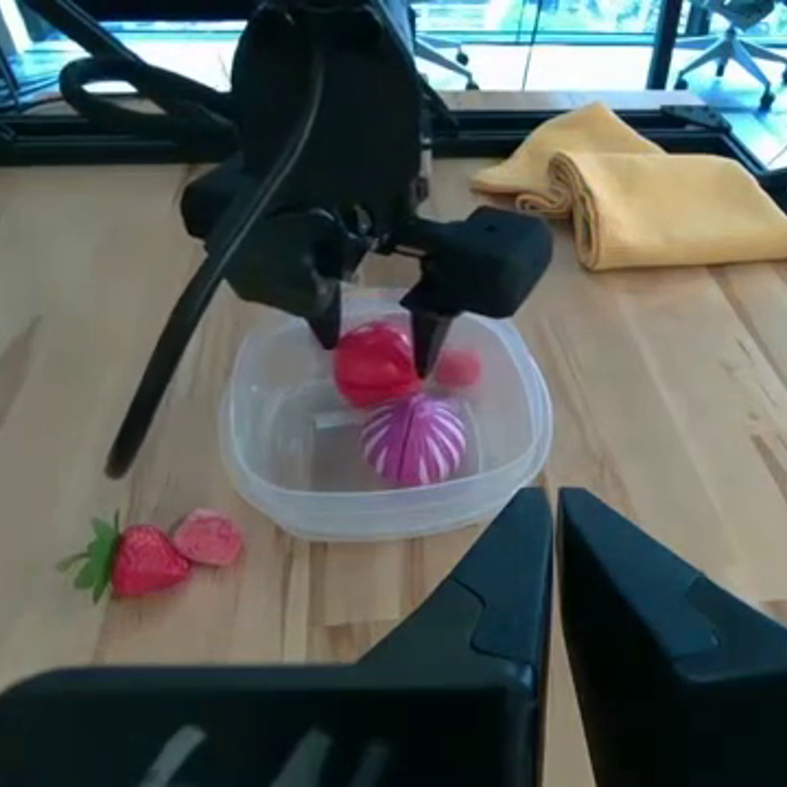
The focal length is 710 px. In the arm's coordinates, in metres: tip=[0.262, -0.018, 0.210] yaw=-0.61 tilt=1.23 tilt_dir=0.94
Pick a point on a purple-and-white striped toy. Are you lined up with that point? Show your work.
Purple-and-white striped toy: at (414, 429)
Where the gripper would land if it went straight down: below the picture
Error right in the picture: about -0.044 m
Error up in the picture: about 0.215 m
Picture right, in the arm's axes = (cos(yaw), sin(yaw)) = (cos(-0.61), sin(-0.61)) = (0.820, -0.573)
Picture up, in the arm's axes = (-sin(yaw), cos(yaw)) = (0.573, 0.820)
Move = error right * picture right + error up * picture up = -0.044 * (0.820, -0.573) + 0.215 * (0.573, 0.820) = (0.087, 0.202) m
Target = tip + move = (0.262, -0.018) + (0.087, 0.202) = (0.349, 0.184) m
Distance to move = sqrt(0.087^2 + 0.202^2) = 0.220 m
Lined up (within 0.02 m)? 0.220 >= 0.02, so no
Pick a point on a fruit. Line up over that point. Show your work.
Fruit: at (208, 543)
Where the gripper would land if it went straight down: below the picture
Error right in the picture: about -0.141 m
Error up in the picture: about 0.150 m
Picture right, in the arm's axes = (cos(yaw), sin(yaw)) = (cos(-0.61), sin(-0.61)) = (0.820, -0.573)
Picture up, in the arm's axes = (-sin(yaw), cos(yaw)) = (0.573, 0.820)
Move = error right * picture right + error up * picture up = -0.141 * (0.820, -0.573) + 0.150 * (0.573, 0.820) = (-0.030, 0.204) m
Target = tip + move = (0.262, -0.018) + (-0.030, 0.204) = (0.232, 0.186) m
Distance to move = sqrt((-0.030)^2 + 0.204^2) = 0.206 m
Lined up already (within 0.02 m)? 0.206 >= 0.02, so no
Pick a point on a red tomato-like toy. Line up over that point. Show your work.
Red tomato-like toy: at (374, 357)
Where the gripper would land if it went straight down: below the picture
Error right in the picture: about -0.068 m
Error up in the picture: about 0.248 m
Picture right, in the arm's axes = (cos(yaw), sin(yaw)) = (cos(-0.61), sin(-0.61)) = (0.820, -0.573)
Picture up, in the arm's axes = (-sin(yaw), cos(yaw)) = (0.573, 0.820)
Move = error right * picture right + error up * picture up = -0.068 * (0.820, -0.573) + 0.248 * (0.573, 0.820) = (0.086, 0.242) m
Target = tip + move = (0.262, -0.018) + (0.086, 0.242) = (0.348, 0.224) m
Distance to move = sqrt(0.086^2 + 0.242^2) = 0.257 m
Lined up already (within 0.02 m)? 0.257 >= 0.02, so no
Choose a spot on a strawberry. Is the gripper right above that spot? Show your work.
Strawberry: at (136, 565)
Where the gripper would land if it went straight down: below the picture
Error right in the picture: about -0.169 m
Error up in the picture: about 0.131 m
Picture right, in the arm's axes = (cos(yaw), sin(yaw)) = (cos(-0.61), sin(-0.61)) = (0.820, -0.573)
Picture up, in the arm's axes = (-sin(yaw), cos(yaw)) = (0.573, 0.820)
Move = error right * picture right + error up * picture up = -0.169 * (0.820, -0.573) + 0.131 * (0.573, 0.820) = (-0.064, 0.204) m
Target = tip + move = (0.262, -0.018) + (-0.064, 0.204) = (0.198, 0.186) m
Distance to move = sqrt((-0.064)^2 + 0.204^2) = 0.214 m
Lined up (within 0.02 m)? 0.214 >= 0.02, so no
